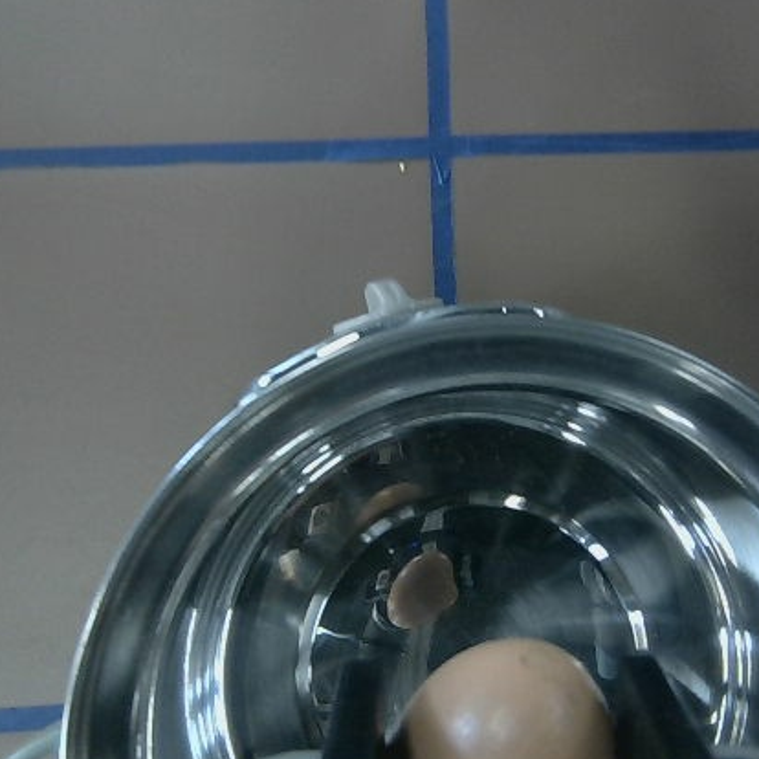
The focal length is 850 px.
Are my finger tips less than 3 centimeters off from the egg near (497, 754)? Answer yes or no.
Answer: yes
